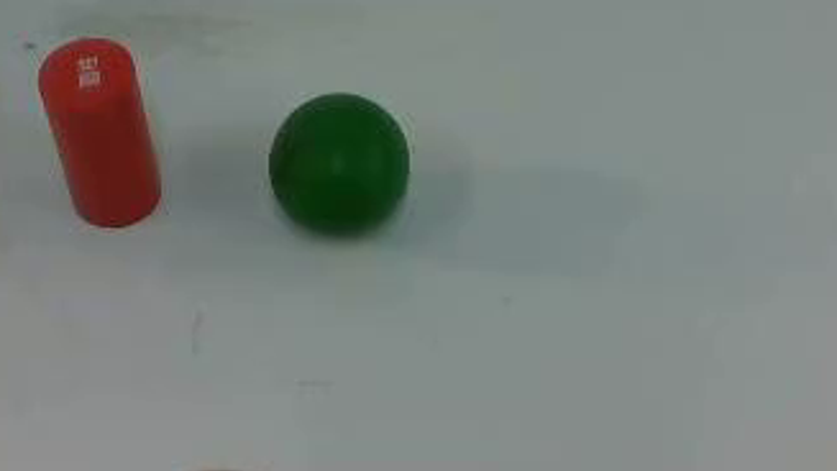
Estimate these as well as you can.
width (the red cylinder at pixel (88, 80)): 27 mm
